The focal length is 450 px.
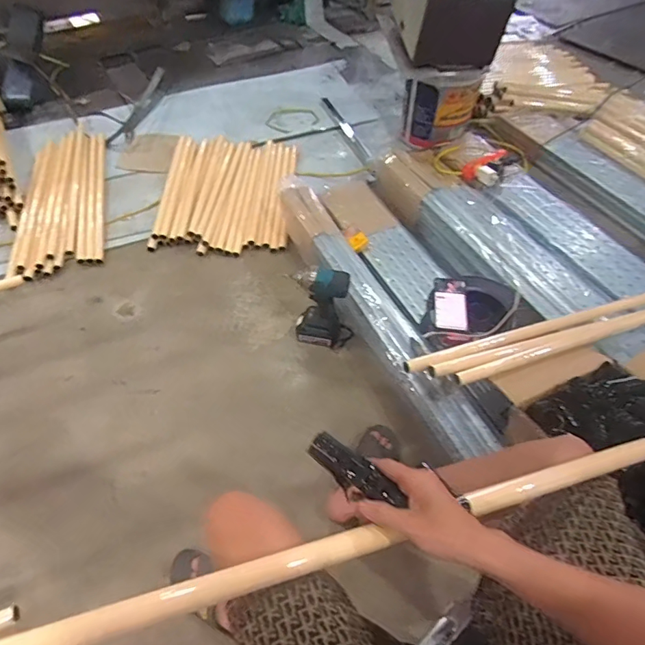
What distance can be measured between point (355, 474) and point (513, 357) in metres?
0.62

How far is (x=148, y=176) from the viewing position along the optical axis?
1.66 meters

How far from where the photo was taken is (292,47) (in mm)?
2367

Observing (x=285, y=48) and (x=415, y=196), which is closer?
(x=415, y=196)

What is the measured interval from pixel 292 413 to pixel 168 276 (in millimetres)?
616

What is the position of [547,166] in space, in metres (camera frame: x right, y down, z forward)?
(0.812, -0.563, 1.723)

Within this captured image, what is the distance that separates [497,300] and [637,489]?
473mm

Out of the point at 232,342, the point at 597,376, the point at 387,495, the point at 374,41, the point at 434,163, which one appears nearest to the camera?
the point at 387,495

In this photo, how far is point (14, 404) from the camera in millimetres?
1100

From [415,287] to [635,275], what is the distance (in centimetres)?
64.4

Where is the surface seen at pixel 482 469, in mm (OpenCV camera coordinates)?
(259, 240, 751)

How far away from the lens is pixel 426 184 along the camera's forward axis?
1.45 m

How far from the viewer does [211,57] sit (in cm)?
247.0

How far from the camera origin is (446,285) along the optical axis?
113.5 centimetres

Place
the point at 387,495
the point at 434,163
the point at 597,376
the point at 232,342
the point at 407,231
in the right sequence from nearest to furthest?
the point at 387,495 < the point at 597,376 < the point at 232,342 < the point at 407,231 < the point at 434,163

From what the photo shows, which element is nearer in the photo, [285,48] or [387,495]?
[387,495]

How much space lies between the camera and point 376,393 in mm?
1144

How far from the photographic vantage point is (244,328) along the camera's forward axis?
4.207 ft

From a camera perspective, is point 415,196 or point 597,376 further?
point 415,196

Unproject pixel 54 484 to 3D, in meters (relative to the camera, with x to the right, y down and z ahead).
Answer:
(-0.621, 0.375, 1.005)

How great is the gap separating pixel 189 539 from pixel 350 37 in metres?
2.41

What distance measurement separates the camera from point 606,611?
0.40 m

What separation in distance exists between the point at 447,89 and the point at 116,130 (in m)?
1.26
